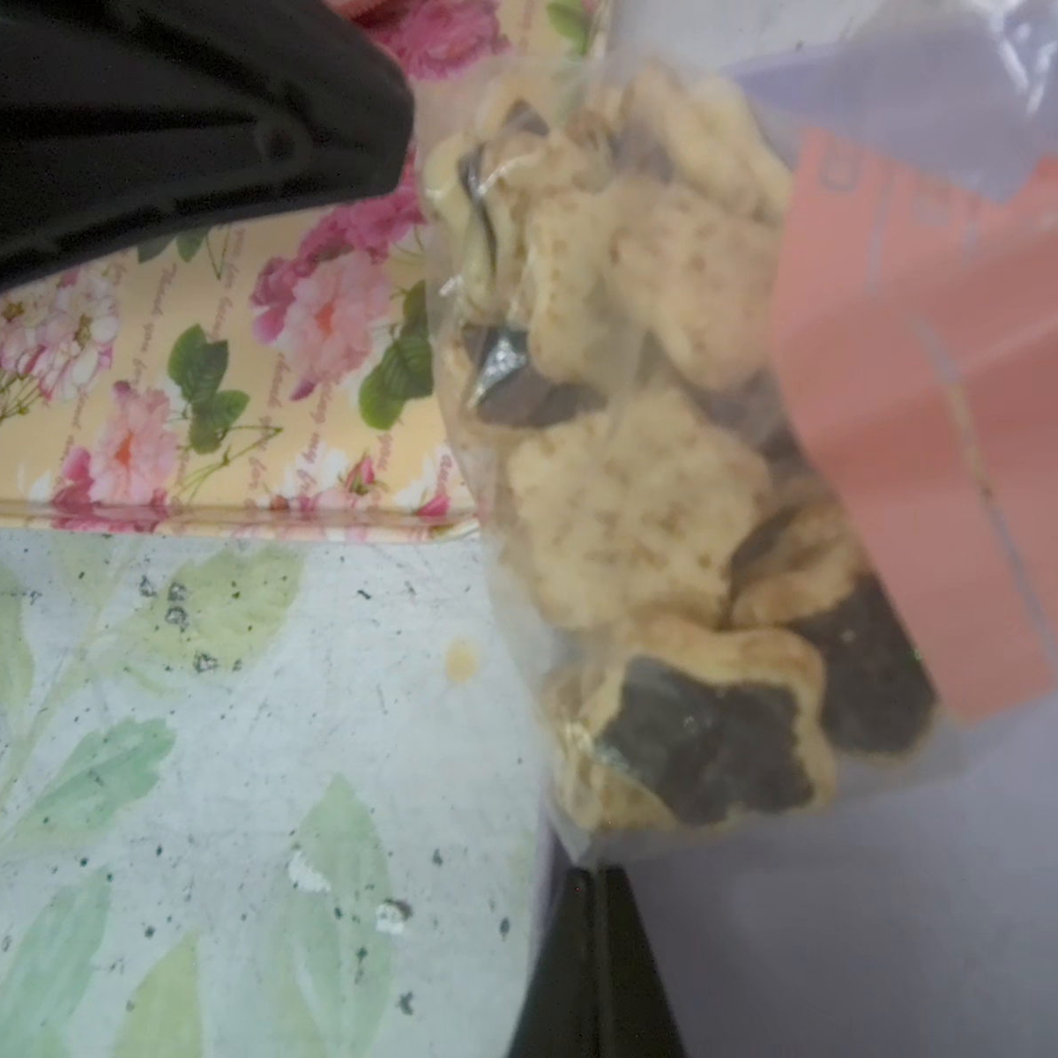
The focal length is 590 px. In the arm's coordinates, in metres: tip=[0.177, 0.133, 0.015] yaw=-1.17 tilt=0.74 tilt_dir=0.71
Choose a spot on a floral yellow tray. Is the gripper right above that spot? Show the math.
Floral yellow tray: at (194, 387)
Spot straight below the gripper: (612, 876)
Gap right in the picture: about -0.115 m
Gap up in the picture: about 0.104 m
Picture right, in the arm's axes = (cos(yaw), sin(yaw)) = (cos(-1.17), sin(-1.17)) = (0.390, -0.921)
Picture up, in the arm's axes = (-sin(yaw), cos(yaw)) = (0.921, 0.390)
Move = gap right * picture right + gap up * picture up = -0.115 * (0.390, -0.921) + 0.104 * (0.921, 0.390) = (0.051, 0.146) m
New position = tip + move = (0.177, 0.133) + (0.051, 0.146) = (0.228, 0.279) m
Length of the move = sqrt(0.051^2 + 0.146^2) = 0.155 m
Lined up (within 0.02 m)? 0.155 >= 0.02, so no
